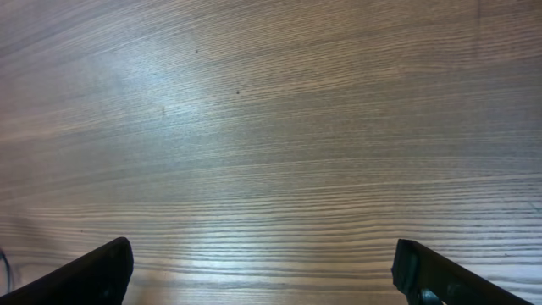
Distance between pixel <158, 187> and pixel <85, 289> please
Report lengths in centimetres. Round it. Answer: ~35cm
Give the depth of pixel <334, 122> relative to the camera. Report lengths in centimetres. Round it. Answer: ~33cm
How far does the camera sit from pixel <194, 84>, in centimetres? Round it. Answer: ~36cm
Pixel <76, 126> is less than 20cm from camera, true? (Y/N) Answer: N
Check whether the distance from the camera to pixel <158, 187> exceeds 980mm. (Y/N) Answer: N
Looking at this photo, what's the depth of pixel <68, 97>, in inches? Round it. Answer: ~16in
